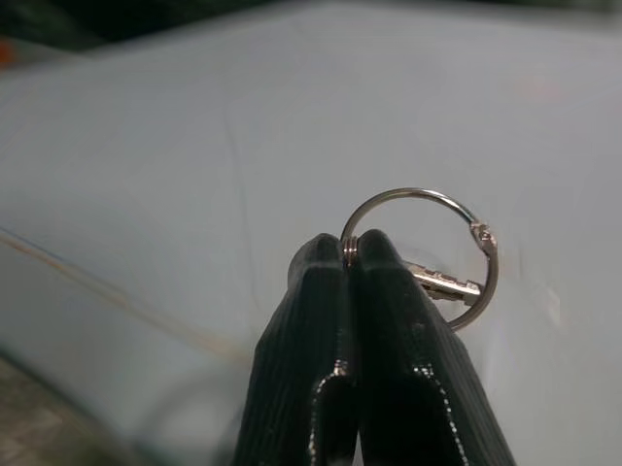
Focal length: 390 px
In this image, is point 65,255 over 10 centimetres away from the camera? Yep.
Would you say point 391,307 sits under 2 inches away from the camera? Nope.
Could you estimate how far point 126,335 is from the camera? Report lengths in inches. Estimated at 4.8 inches.
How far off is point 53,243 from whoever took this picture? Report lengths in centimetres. Maybe 15.3 centimetres.
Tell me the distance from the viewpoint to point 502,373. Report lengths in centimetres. Somewhere near 11.2 centimetres.
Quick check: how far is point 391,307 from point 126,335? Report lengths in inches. roughly 3.6 inches
